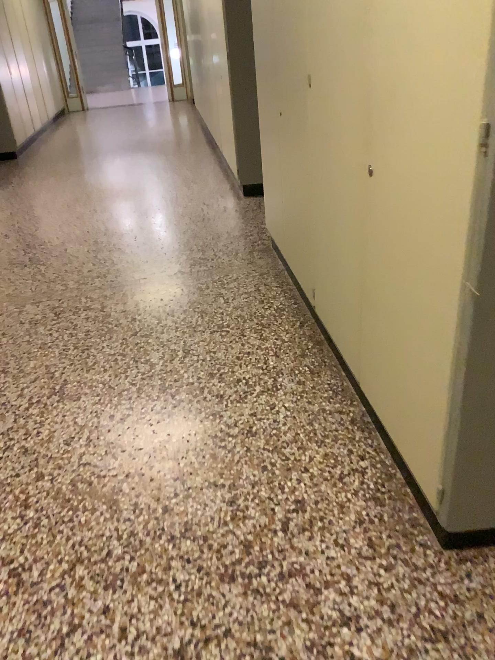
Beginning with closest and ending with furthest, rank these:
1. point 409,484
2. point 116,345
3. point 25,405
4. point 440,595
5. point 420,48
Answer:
point 420,48 → point 440,595 → point 409,484 → point 25,405 → point 116,345

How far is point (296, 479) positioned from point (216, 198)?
346cm

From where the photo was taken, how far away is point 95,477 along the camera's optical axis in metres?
1.97

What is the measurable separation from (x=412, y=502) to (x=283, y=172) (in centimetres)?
170

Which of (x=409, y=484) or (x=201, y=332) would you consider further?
(x=201, y=332)

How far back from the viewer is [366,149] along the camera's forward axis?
1636mm

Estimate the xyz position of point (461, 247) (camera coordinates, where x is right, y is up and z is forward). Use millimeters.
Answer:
(450, 158, 1149)

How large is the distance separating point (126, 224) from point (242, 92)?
1556mm

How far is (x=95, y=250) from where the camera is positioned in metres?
4.09

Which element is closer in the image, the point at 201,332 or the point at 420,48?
the point at 420,48

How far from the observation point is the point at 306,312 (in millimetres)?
2891

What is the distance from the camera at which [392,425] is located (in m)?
1.75

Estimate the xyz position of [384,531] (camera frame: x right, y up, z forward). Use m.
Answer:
(0.41, -0.63, 1.65)

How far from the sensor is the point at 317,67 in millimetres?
1974

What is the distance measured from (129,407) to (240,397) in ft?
1.55

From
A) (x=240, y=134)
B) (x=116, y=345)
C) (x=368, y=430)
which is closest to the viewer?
(x=368, y=430)

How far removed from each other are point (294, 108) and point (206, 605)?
6.43ft

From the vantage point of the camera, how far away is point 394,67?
1345 millimetres

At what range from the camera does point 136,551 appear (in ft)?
5.47

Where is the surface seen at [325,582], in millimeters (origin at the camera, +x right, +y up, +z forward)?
(217, -720, 1520)

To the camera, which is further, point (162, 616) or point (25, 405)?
point (25, 405)

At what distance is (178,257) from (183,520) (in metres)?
2.33

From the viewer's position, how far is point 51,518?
5.94ft
